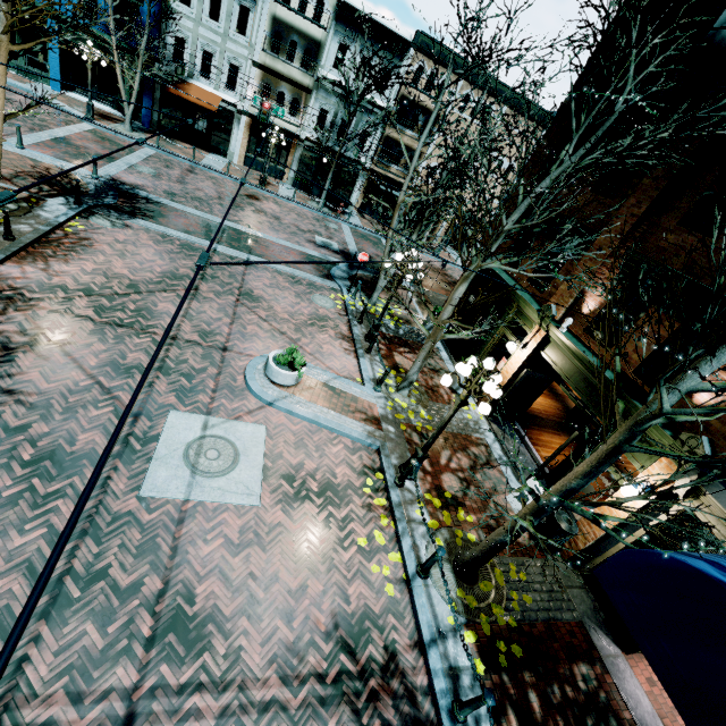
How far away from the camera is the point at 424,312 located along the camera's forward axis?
18.2 meters

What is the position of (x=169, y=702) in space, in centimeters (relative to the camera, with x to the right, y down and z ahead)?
(-240, 422, 451)

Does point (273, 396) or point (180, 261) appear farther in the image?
point (180, 261)

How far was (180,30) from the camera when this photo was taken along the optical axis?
21984 millimetres

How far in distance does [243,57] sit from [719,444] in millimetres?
30170

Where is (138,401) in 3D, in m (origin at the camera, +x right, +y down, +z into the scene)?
(-4.76, 0.81, 7.72)

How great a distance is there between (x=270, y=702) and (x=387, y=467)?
4821mm

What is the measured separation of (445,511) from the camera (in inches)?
335

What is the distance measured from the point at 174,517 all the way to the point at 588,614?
8744 millimetres

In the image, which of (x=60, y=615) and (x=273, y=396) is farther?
(x=273, y=396)

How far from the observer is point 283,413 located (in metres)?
9.10

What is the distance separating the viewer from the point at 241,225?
1781 cm

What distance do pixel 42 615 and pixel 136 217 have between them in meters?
13.8

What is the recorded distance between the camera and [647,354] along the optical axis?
27.0ft

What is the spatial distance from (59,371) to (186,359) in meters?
2.50

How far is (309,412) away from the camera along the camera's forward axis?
9281 millimetres

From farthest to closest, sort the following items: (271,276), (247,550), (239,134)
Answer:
(239,134) > (271,276) > (247,550)

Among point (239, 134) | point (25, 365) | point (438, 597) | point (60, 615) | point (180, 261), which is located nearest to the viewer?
point (60, 615)

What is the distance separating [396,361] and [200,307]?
6.75 m

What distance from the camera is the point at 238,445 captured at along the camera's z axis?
7.83 metres

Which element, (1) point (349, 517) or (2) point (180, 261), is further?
(2) point (180, 261)

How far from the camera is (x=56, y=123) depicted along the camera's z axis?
1861 centimetres

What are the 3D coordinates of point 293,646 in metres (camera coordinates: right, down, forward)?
(-1.05, 4.26, 5.46)
